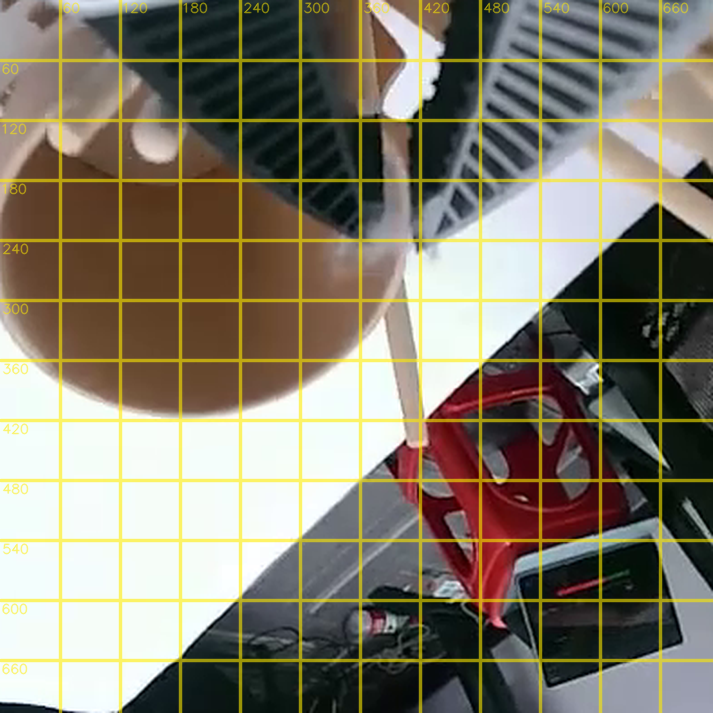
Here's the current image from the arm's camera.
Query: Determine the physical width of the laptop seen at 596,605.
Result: I'd say 0.24 m.
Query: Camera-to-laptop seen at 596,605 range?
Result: I'd estimate 1.30 m.
